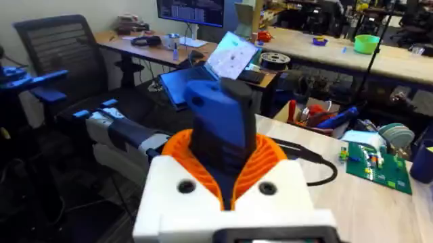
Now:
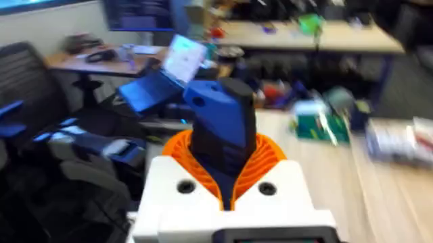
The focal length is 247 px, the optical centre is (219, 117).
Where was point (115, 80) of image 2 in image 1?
[155, 67]
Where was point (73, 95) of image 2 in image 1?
[114, 74]
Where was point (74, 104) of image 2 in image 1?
[113, 83]
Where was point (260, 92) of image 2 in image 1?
[306, 109]
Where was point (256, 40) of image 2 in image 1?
[303, 50]
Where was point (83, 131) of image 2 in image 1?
[121, 116]
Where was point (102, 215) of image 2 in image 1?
[116, 196]
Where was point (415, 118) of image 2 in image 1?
out of view
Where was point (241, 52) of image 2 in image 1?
[286, 60]
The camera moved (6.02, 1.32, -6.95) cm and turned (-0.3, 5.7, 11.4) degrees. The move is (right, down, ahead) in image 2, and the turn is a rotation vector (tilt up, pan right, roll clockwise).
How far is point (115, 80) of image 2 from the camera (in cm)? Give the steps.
Same point in image 1: (155, 67)
Lens distortion: small
Without the rotation = (155, 67) rotated by (0.3, -5.7, -11.4) degrees = (119, 81)
Disparity in x = 119 - 115 = 4 px, too small to triangulate
Estimated depth ≈ 305.7 cm
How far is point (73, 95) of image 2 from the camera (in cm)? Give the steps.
Same point in image 1: (114, 74)
Lens distortion: small
Without the rotation = (114, 74) rotated by (0.3, -5.7, -11.4) degrees = (77, 96)
Disparity in x = 77 - 73 = 4 px, too small to triangulate
Estimated depth ≈ 248.5 cm
